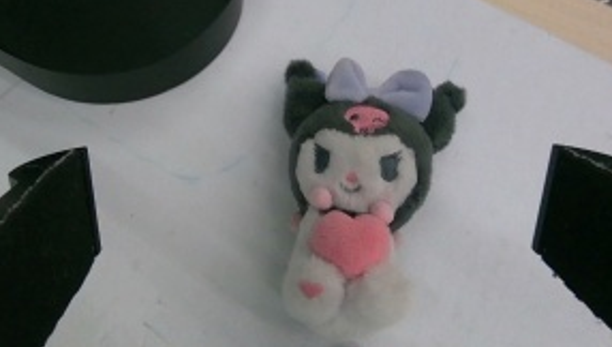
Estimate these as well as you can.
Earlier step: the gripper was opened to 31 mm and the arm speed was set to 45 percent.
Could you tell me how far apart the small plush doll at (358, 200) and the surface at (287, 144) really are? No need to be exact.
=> The distance separating the small plush doll at (358, 200) and the surface at (287, 144) is roughly 7 centimeters.
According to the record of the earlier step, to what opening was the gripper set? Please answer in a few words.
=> 31 mm
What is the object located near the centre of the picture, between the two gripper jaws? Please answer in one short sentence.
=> It is a small plush character toy.
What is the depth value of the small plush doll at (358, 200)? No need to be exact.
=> Along the camera's viewing axis, the small plush doll at (358, 200) is 19 centimeters out.
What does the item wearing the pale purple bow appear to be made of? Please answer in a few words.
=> Soft, fuzzy fabric
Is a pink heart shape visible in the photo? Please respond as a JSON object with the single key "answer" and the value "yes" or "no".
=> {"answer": "yes"}
